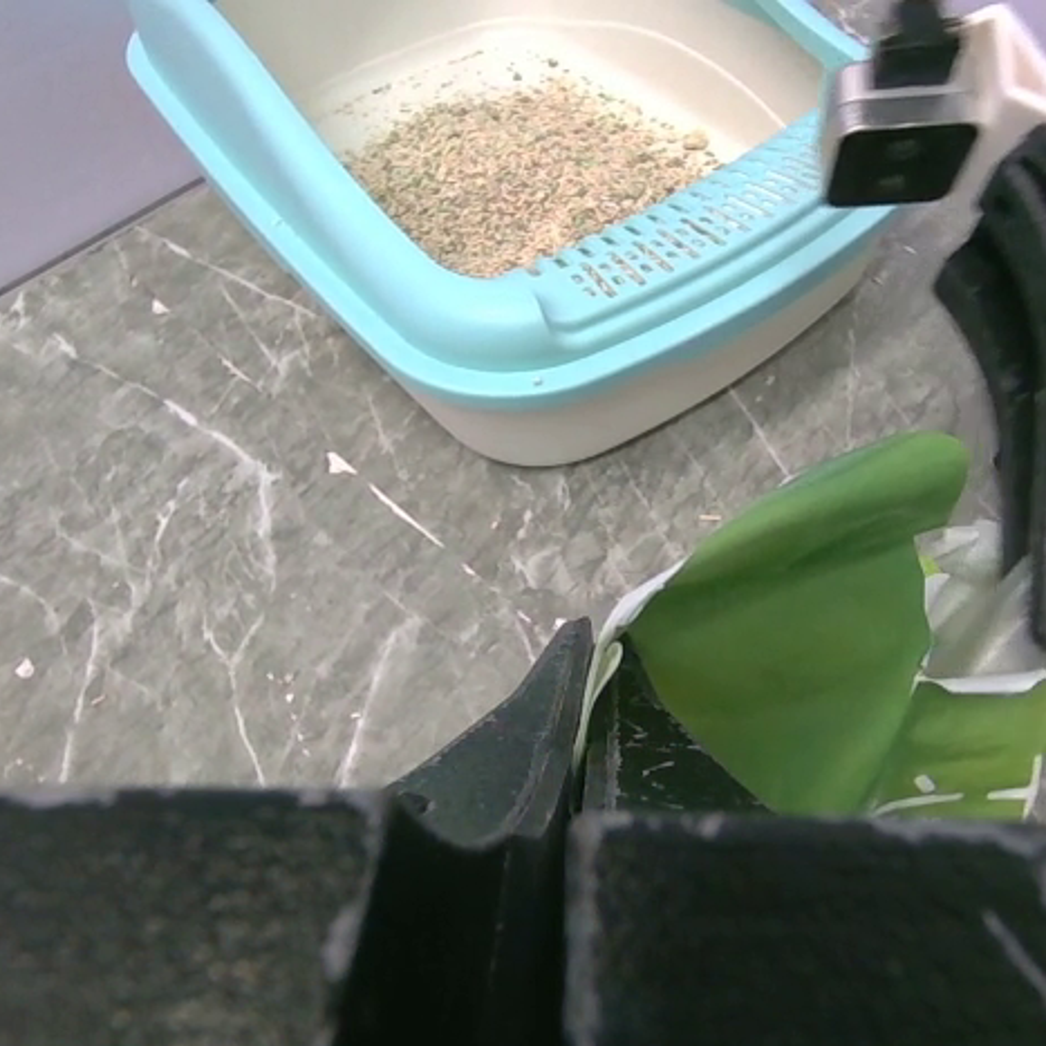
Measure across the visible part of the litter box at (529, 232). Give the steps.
Physical size ~ 30.6 cm
Endpoints: (256, 232), (872, 232)
Size in the image = 872 - 256 = 616 px
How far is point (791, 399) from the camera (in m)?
0.48
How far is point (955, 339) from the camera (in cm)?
50.1
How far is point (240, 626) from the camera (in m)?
0.42
